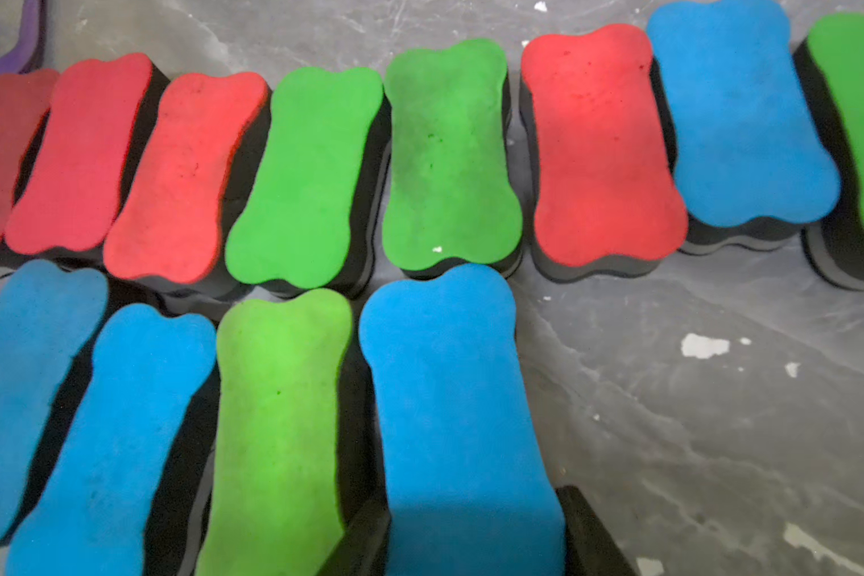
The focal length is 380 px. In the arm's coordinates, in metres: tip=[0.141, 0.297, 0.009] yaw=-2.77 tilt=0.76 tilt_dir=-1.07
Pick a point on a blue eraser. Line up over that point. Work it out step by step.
Blue eraser: at (456, 405)
Where the gripper would land: (472, 507)
Offset right in the picture ≈ -0.002 m
Offset up in the picture ≈ 0.022 m
Picture right, in the arm's axes = (cos(yaw), sin(yaw)) = (cos(-2.77), sin(-2.77)) = (-0.932, -0.363)
Picture up, in the arm's axes = (-sin(yaw), cos(yaw)) = (0.363, -0.932)
Move = offset right × picture right + offset up × picture up = -0.002 × (-0.932, -0.363) + 0.022 × (0.363, -0.932) = (0.010, -0.020) m
Goal = tip + move = (0.141, 0.297) + (0.010, -0.020) = (0.151, 0.277) m
Length of the move = √(0.010² + (-0.020)²) = 0.022 m
Lined up to begin with (within 0.02 m)? 0.022 ≥ 0.02, so no
